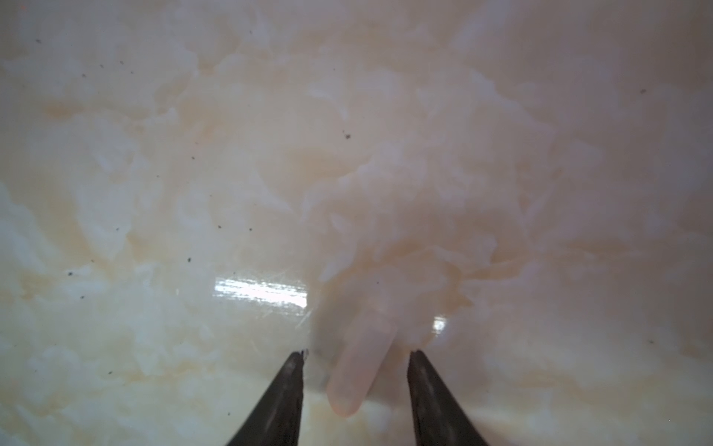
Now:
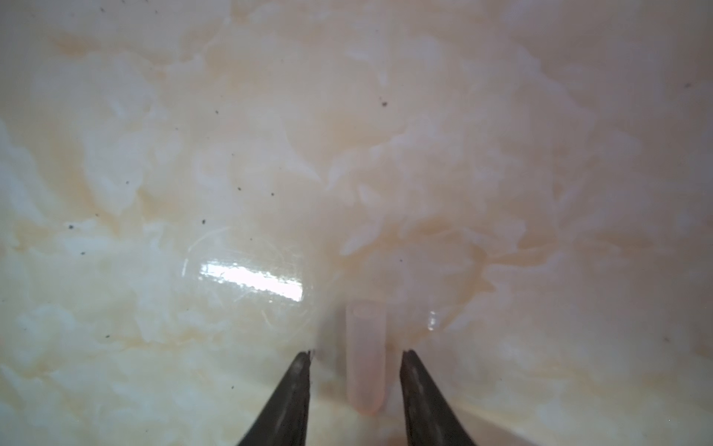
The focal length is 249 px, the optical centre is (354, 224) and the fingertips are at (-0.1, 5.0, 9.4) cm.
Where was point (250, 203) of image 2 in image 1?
[230, 239]
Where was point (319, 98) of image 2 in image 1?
[286, 137]
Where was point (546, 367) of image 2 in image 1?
[532, 376]
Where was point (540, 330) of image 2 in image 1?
[522, 340]
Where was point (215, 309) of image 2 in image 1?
[207, 340]
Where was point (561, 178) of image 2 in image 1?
[526, 192]
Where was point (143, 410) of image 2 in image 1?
[147, 439]
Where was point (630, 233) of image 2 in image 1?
[603, 240]
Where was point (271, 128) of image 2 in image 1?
[244, 168]
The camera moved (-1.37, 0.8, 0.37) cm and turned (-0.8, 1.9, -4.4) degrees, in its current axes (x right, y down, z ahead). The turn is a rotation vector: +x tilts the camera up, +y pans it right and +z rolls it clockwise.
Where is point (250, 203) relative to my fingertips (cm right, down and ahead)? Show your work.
In image 1: (230, 239)
Lens distortion: small
With the camera's turn undone = (230, 239) rotated by (0.8, -1.9, 4.4) degrees = (219, 226)
Shift in x = 219 − 250 = -31 px
Pixels from centre = 219 − 354 = -135 px
Depth = (focal length × move right − pixels from centre × move ahead) ÷ shift = (249 × (-1.37) − (-135) × 0.37) ÷ (-31) = (-341.13 − (-49.95)) ÷ (-31) = -291.18 ÷ (-31) = 9.4 cm
Right of the camera = (x − centre x) × depth ÷ focal length = (250 − 354) × 9.4 ÷ 249 = -3.9 cm
Down from the camera = (y − centre y) × depth ÷ focal length = (203 − 224) × 9.4 ÷ 249 = -0.8 cm
Offset = (right, down, depth) − fingertips = (-3.9, -0.8, 9.4) − (-0.1, 5.0, 9.4) = (-3.8, -5.8, 0.0) cm
Would closing now pinch that exact spot? no
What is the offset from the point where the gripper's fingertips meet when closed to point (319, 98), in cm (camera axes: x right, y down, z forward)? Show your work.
In image 1: (286, 137)
Lens distortion: small
With the camera's turn undone = (286, 137) rotated by (0.8, -1.9, 4.4) degrees = (284, 127)
Shift in x = 284 − 319 = -35 px
Pixels from centre = 284 − 354 = -70 px
Depth = (focal length × move right − pixels from centre × move ahead) ÷ shift = (249 × (-1.37) − (-70) × 0.37) ÷ (-35) = (-341.13 − (-25.9)) ÷ (-35) = -315.23 ÷ (-35) = 9.0 cm
Right of the camera ≈ -1.2 cm
Down from the camera ≈ -4.2 cm
Offset = (right, down, depth) − fingertips = (-1.2, -4.2, 9.0) − (-0.1, 5.0, 9.4) = (-1.1, -9.2, -0.4) cm
Would closing now pinch that exact spot? no
